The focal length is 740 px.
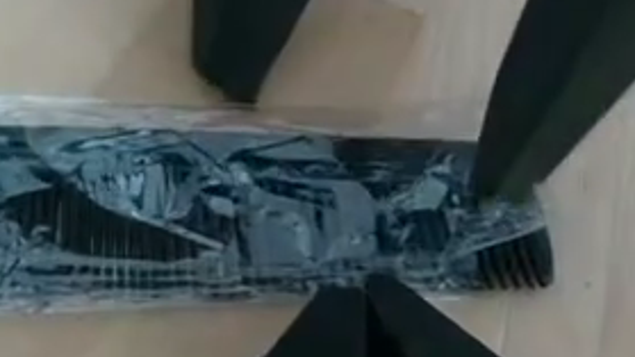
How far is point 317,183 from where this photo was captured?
0.446 feet

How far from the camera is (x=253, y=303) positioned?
0.12m

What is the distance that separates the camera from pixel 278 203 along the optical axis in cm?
13.3

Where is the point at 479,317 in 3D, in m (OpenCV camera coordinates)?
(0.028, 0.024, 0.128)

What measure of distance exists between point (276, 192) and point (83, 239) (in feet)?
0.11

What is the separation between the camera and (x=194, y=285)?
12.3cm

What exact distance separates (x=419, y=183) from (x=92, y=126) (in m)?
0.06

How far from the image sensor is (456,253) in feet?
0.44

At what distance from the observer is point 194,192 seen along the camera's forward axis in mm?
130

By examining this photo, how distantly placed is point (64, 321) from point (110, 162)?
0.095 feet

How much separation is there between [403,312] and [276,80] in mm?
67

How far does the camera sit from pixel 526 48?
0.11m

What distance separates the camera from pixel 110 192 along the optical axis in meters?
0.13

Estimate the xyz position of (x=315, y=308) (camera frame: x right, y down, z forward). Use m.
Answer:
(0.000, 0.016, 0.092)
